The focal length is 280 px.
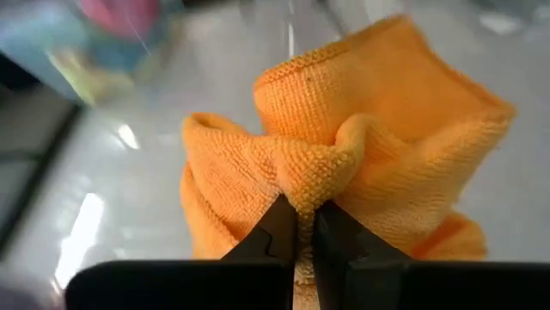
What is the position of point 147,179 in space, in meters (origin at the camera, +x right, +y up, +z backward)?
(-0.148, -0.025, -0.316)

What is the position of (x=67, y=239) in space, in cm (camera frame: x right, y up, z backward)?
(-23.0, -9.0, -30.2)

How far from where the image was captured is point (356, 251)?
0.06 m

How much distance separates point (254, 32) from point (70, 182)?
32.8 cm

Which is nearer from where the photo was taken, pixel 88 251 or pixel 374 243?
pixel 374 243

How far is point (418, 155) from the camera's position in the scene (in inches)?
4.51

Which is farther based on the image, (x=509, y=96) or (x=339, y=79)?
(x=509, y=96)

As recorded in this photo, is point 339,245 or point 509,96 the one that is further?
point 509,96

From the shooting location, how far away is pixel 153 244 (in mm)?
266

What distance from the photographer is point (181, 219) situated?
0.27 meters

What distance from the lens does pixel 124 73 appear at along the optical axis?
408 millimetres

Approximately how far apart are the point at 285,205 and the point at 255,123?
0.23 metres

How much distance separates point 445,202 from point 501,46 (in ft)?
0.82

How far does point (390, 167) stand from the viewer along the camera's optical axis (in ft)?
0.37

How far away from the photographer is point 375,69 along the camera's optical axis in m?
0.13

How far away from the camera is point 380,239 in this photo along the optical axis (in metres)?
0.07

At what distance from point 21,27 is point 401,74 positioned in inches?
16.06

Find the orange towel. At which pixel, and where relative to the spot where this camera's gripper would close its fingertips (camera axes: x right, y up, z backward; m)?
(307, 182), offset (0.000, 0.011, 0.018)
